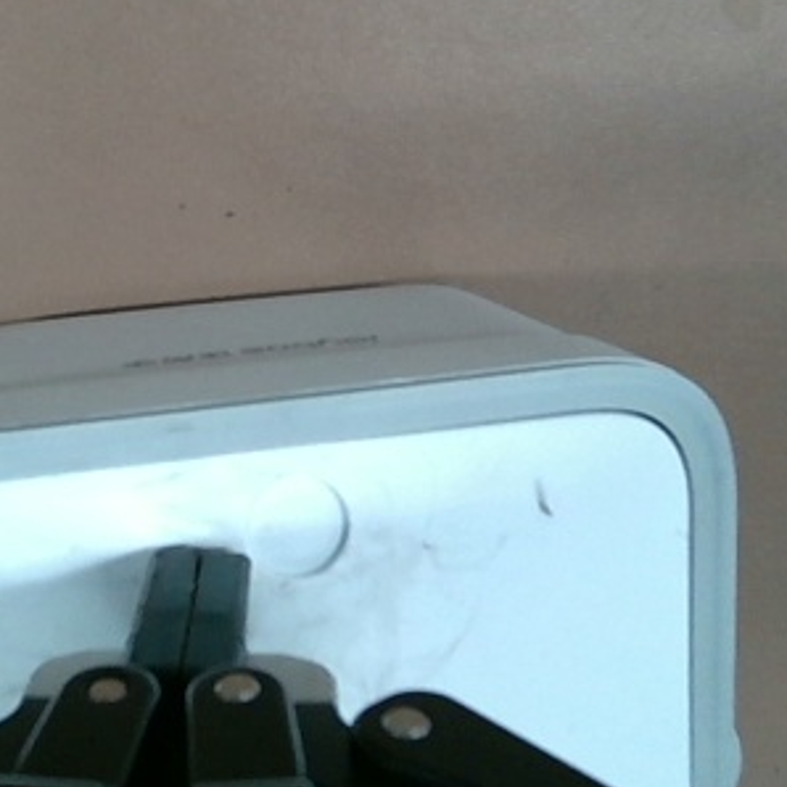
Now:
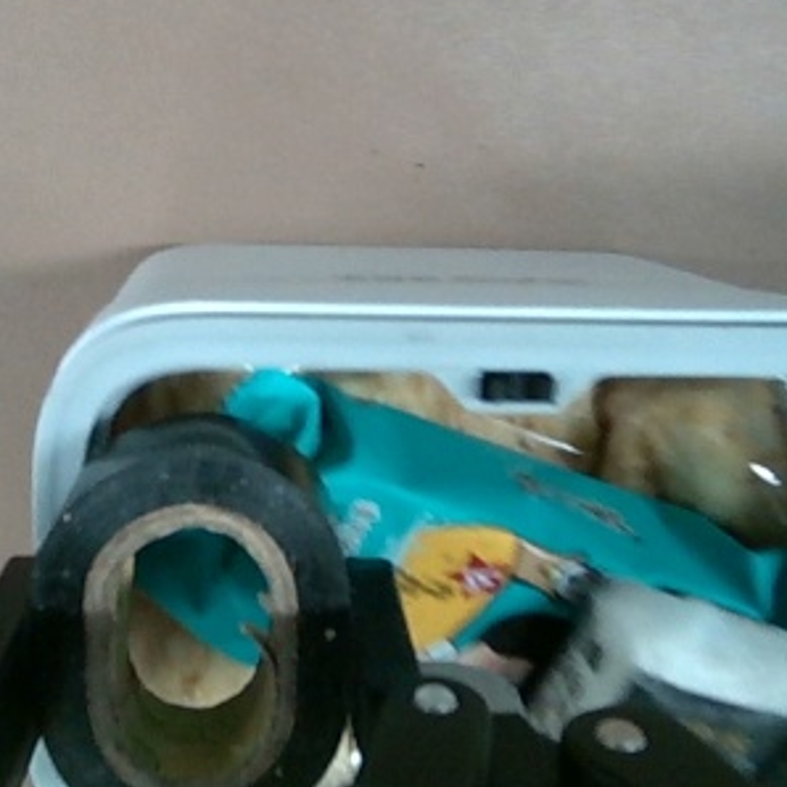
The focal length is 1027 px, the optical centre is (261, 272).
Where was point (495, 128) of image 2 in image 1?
[299, 168]
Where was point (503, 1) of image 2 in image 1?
[291, 41]
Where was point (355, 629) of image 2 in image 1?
on the gripper
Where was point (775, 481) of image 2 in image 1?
moved
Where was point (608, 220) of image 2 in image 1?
[423, 246]
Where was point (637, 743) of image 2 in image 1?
on the gripper
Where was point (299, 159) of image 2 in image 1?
[106, 222]
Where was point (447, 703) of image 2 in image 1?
on the gripper
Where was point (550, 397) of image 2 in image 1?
moved
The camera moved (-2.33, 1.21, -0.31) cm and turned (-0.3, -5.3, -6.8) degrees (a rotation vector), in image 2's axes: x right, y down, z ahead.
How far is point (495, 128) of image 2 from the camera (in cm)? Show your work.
Same point in image 1: (299, 168)
Lens distortion: small
Without the rotation = (299, 168) rotated by (0.3, 5.3, 6.8) degrees = (407, 173)
Parallax in x = 407 - 495 = -88 px
Pixels from centre = 407 - 261 = 146 px
Depth = (focal length * move right - pixels from centre * move ahead) / parallax = (1027 * (-2.33) - 146 * (-0.31)) / (-88) = (-2392.91 - (-45.26)) / (-88) = -2347.65 / (-88) = 26.7 cm
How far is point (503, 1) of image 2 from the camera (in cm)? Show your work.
Same point in image 1: (291, 41)
Lens distortion: small
Without the rotation = (291, 41) rotated by (0.3, 5.3, 6.8) degrees = (414, 44)
Parallax in x = 414 - 503 = -89 px
Pixels from centre = 414 - 261 = 153 px
Depth = (focal length * move right - pixels from centre * move ahead) / parallax = (1027 * (-2.33) - 153 * (-0.31)) / (-89) = (-2392.91 - (-47.43)) / (-89) = -2345.48 / (-89) = 26.4 cm
